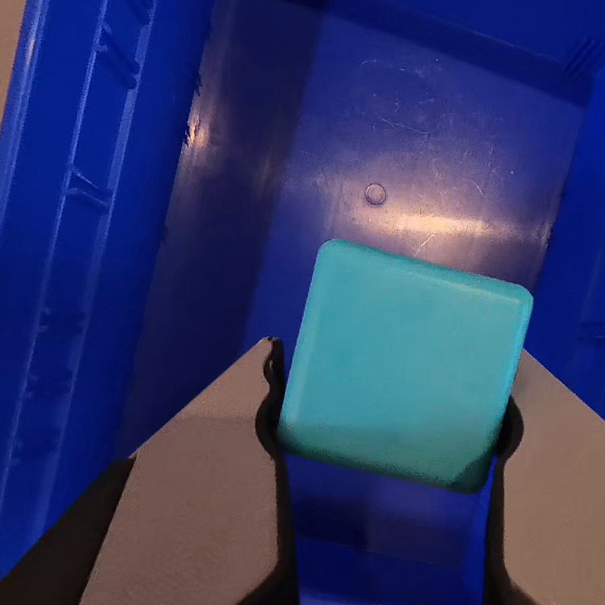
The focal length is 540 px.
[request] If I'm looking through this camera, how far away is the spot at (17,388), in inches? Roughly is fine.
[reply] 8 inches
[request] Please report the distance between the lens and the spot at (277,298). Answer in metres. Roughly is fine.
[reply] 0.27 metres
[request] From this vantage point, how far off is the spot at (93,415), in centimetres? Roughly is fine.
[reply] 24 centimetres
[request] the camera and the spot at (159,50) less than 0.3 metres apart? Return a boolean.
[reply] True
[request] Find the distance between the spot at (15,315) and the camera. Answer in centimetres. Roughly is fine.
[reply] 19 centimetres
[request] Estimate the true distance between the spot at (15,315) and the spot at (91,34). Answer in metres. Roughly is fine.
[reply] 0.09 metres
